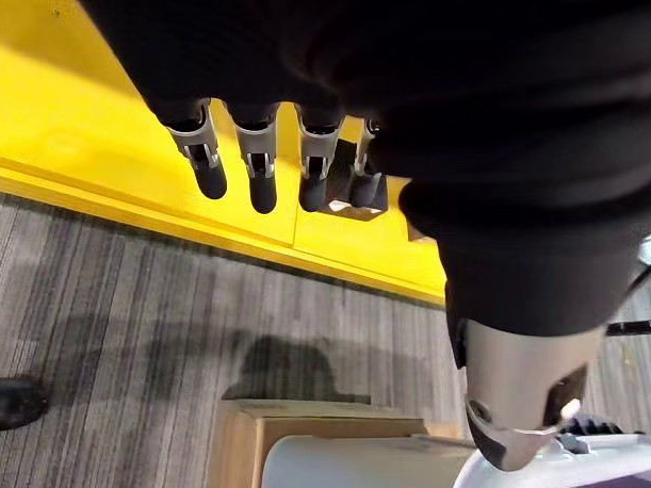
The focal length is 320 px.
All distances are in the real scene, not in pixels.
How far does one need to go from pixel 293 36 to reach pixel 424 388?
0.89 metres

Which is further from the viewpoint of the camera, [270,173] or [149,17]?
[270,173]

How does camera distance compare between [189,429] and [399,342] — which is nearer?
[189,429]

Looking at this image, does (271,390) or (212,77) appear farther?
(271,390)

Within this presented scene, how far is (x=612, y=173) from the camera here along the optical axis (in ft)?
0.16

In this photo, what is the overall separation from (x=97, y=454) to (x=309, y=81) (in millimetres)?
622

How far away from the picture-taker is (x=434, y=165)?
0.06 meters

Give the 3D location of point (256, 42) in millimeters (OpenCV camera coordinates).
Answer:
(-15, -43, 70)

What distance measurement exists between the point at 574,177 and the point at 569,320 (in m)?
0.04

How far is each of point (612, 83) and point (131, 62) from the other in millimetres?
97

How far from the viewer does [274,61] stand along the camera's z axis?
7.6 cm

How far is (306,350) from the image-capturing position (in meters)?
0.66

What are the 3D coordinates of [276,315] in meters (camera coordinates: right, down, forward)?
(-0.100, 0.146, 0.647)

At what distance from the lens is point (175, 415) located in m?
0.52

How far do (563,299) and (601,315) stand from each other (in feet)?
0.05

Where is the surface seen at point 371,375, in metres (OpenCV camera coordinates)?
(0.105, 0.305, 0.738)

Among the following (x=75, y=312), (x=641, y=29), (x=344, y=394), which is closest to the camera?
(x=641, y=29)

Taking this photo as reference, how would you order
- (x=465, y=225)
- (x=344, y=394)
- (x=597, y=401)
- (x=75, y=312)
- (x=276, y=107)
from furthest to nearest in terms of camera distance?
(x=597, y=401) → (x=344, y=394) → (x=75, y=312) → (x=276, y=107) → (x=465, y=225)

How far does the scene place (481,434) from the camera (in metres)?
0.12

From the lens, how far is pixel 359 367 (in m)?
0.73

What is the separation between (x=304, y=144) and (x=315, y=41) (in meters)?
0.09

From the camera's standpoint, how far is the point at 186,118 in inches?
4.55

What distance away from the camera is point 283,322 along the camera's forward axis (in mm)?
653
